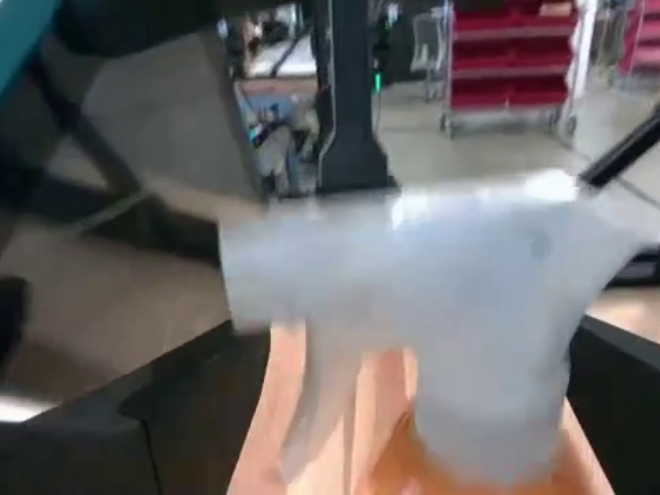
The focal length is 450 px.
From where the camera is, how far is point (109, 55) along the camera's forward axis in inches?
3.35

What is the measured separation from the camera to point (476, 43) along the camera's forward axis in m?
3.743

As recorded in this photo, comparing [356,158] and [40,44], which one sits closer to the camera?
[40,44]

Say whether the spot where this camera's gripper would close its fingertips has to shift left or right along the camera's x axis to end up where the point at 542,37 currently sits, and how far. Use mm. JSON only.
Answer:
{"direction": "right", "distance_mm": 1823}

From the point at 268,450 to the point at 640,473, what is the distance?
313 millimetres

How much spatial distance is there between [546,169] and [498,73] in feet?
3.764

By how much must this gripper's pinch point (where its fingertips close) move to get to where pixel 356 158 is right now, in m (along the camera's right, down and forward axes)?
(0.006, -0.108, 0.333)

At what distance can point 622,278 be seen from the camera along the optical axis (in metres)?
0.486

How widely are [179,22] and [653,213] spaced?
3074 millimetres

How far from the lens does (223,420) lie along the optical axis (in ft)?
0.274

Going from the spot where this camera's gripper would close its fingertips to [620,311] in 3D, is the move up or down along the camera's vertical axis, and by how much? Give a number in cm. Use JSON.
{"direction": "down", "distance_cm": 4.9}

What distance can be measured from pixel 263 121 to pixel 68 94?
2.657 meters

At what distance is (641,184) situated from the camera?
9.343 feet

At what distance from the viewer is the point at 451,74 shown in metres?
3.892

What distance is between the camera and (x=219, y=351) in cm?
8.3

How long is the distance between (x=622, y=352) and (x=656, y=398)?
10mm

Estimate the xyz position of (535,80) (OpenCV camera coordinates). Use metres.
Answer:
(1.879, -1.528, 3.900)

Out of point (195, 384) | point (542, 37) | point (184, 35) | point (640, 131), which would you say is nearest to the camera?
point (195, 384)

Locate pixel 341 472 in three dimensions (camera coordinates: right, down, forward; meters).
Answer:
(0.009, 0.163, 0.321)

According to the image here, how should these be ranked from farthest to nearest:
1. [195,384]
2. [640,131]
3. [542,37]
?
[542,37] > [640,131] > [195,384]

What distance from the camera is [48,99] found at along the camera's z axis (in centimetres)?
7.8

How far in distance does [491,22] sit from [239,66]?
8.485 feet

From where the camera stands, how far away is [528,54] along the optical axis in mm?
3754

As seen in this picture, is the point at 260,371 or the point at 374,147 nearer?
the point at 260,371

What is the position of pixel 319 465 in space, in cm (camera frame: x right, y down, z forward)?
(-0.7, 16.1, 32.8)

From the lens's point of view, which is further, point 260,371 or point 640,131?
point 640,131

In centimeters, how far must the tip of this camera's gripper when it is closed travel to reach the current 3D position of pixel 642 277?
50.7
